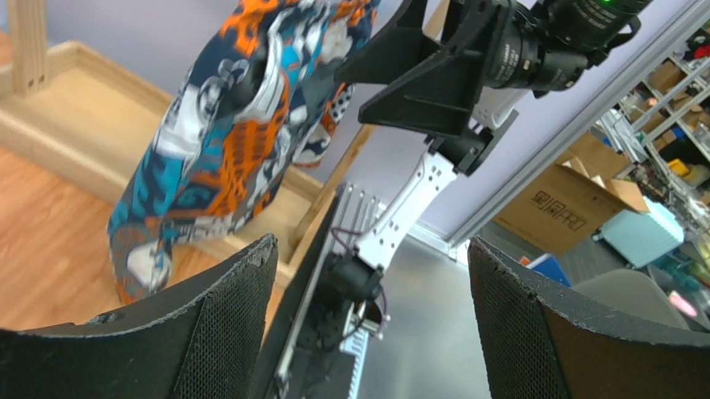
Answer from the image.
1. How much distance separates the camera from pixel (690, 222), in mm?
3213mm
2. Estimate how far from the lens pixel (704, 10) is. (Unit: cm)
56.2cm
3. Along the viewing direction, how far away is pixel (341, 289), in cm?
60.2cm
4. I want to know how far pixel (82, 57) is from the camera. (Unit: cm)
76.7cm
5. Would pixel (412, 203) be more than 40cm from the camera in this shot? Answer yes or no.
Yes
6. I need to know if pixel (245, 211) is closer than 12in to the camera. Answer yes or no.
No
